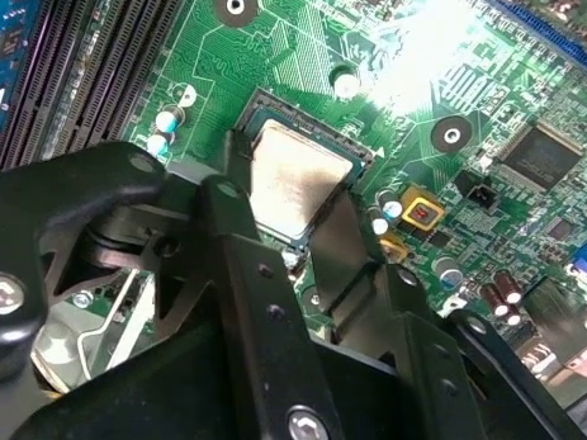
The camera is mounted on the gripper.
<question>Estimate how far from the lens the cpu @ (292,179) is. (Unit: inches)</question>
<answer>6.2 in</answer>
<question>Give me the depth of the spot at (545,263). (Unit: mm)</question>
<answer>187 mm</answer>
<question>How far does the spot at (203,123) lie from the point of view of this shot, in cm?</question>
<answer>15.2 cm</answer>
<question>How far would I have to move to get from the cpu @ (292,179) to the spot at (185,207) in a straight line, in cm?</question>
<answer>5.3 cm</answer>
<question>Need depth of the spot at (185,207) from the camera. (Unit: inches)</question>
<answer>4.4 in</answer>
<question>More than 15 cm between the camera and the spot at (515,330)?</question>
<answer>yep</answer>
